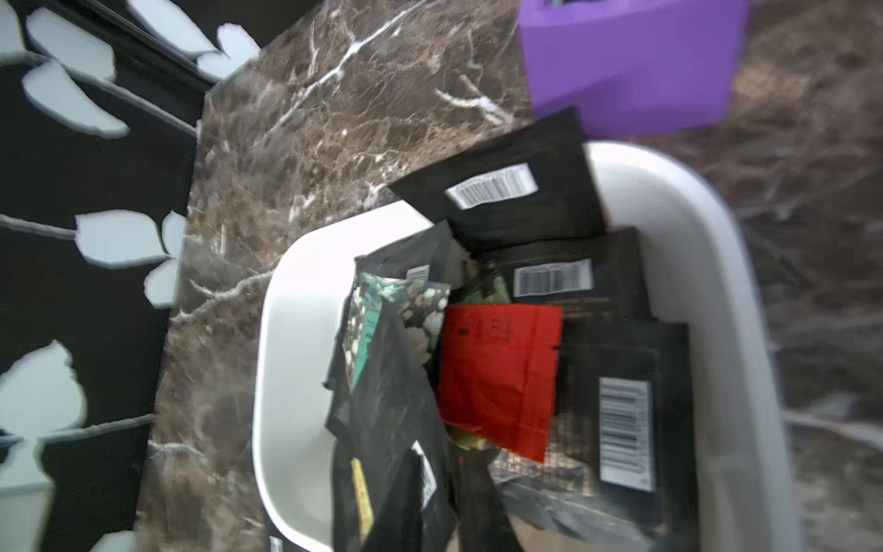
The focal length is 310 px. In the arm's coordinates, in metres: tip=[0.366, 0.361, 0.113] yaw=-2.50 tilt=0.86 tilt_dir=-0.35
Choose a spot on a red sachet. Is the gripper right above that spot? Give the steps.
Red sachet: at (495, 395)
Where the gripper would land: (438, 460)
Gap right in the picture ≈ 0.002 m
Gap up in the picture ≈ 0.015 m
Picture right, in the arm's axes = (cos(yaw), sin(yaw)) = (cos(-2.50), sin(-2.50)) = (-0.801, -0.598)
Picture up, in the arm's axes = (-sin(yaw), cos(yaw)) = (0.598, -0.801)
Move = gap right × picture right + gap up × picture up = 0.002 × (-0.801, -0.598) + 0.015 × (0.598, -0.801) = (0.007, -0.013) m
Goal = tip + move = (0.366, 0.361) + (0.007, -0.013) = (0.373, 0.348) m
Distance to move = √(0.007² + (-0.013)²) = 0.015 m
Lined up (within 0.02 m)? 0.015 < 0.02, so yes
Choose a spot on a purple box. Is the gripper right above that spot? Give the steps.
Purple box: at (639, 60)
Where the gripper would land: (438, 460)
Gap right in the picture ≈ 0.069 m
Gap up in the picture ≈ 0.142 m
Picture right, in the arm's axes = (cos(yaw), sin(yaw)) = (cos(-2.50), sin(-2.50)) = (-0.801, -0.598)
Picture up, in the arm's axes = (-sin(yaw), cos(yaw)) = (0.598, -0.801)
Move = gap right × picture right + gap up × picture up = 0.069 × (-0.801, -0.598) + 0.142 × (0.598, -0.801) = (0.030, -0.155) m
Goal = tip + move = (0.366, 0.361) + (0.030, -0.155) = (0.396, 0.206) m
Distance to move = √(0.030² + (-0.155)²) = 0.158 m
Lined up (within 0.02 m)? 0.158 ≥ 0.02, so no
